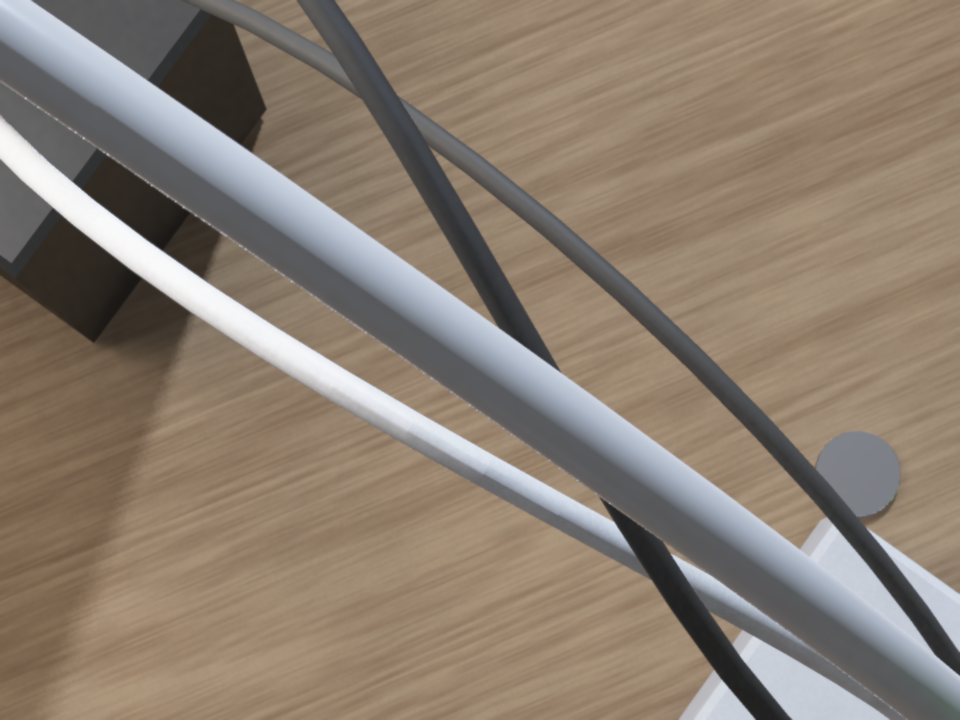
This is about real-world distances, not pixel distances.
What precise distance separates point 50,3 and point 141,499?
0.16 m

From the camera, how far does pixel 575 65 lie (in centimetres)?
74.4

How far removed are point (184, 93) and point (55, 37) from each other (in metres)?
0.25

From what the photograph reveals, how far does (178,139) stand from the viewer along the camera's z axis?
39.8 centimetres

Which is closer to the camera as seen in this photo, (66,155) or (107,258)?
(66,155)

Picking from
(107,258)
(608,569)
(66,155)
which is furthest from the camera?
(608,569)

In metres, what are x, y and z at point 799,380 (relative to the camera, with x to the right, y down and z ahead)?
(0.076, 0.005, 0.736)

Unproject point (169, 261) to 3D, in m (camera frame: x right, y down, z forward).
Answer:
(-0.049, -0.016, 0.491)

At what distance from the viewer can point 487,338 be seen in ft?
1.37

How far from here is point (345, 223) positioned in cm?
40.9

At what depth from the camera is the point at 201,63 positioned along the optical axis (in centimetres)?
63.9

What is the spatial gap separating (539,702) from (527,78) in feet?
0.49

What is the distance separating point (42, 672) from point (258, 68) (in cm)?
15.2

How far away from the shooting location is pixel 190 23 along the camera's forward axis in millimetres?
615

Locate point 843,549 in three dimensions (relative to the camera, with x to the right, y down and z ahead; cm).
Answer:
(8.0, 4.2, 68.4)

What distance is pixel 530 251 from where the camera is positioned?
2.426 feet

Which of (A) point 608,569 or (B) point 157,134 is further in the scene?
(A) point 608,569

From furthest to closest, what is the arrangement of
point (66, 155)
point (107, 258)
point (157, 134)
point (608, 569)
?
point (608, 569) → point (107, 258) → point (66, 155) → point (157, 134)

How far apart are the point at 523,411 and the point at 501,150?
12.83 inches

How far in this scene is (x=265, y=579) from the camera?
0.73 meters

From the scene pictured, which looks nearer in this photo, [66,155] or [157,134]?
[157,134]

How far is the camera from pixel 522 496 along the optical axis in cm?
47.7

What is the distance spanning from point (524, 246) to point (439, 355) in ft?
1.07
